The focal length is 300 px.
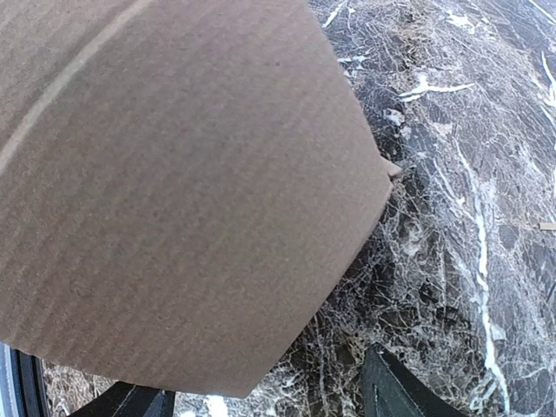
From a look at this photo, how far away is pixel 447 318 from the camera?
0.452 feet

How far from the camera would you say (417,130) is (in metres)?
0.18

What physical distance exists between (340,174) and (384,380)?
63 millimetres

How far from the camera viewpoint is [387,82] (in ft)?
0.67

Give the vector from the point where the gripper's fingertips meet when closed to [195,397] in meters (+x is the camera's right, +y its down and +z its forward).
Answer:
(-0.045, 0.062, 0.059)

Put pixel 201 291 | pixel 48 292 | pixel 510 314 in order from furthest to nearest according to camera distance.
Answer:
1. pixel 510 314
2. pixel 201 291
3. pixel 48 292

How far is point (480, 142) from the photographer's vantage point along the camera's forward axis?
16.8cm

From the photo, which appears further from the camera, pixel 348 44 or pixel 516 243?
pixel 348 44

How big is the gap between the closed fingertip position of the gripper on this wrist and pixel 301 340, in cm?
6.5

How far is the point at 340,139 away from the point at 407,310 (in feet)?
0.38

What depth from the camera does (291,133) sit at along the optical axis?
0.219ft

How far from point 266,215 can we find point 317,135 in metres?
0.02

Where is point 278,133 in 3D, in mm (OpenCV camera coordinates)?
(2, -17, 64)

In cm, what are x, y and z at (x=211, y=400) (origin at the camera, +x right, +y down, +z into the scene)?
(-3.5, 11.4, 15.0)

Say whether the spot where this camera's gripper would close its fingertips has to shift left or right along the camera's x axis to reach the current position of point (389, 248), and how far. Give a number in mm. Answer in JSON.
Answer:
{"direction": "right", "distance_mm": 68}

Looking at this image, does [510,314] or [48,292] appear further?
[510,314]

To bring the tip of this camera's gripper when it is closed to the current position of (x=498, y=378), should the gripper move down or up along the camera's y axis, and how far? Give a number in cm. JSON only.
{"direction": "down", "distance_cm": 4.5}

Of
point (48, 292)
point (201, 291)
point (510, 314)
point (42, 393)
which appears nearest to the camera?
point (48, 292)

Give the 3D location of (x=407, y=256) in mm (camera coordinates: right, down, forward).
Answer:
(78, 27, 156)

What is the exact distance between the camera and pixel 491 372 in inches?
4.68

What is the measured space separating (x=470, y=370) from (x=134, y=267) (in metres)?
0.17

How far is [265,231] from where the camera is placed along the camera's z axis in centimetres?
7.2

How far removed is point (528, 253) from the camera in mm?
136

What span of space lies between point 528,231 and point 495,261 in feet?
0.11

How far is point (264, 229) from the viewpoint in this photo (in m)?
0.07

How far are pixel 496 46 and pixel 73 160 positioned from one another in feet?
1.06

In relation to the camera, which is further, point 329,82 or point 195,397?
point 195,397
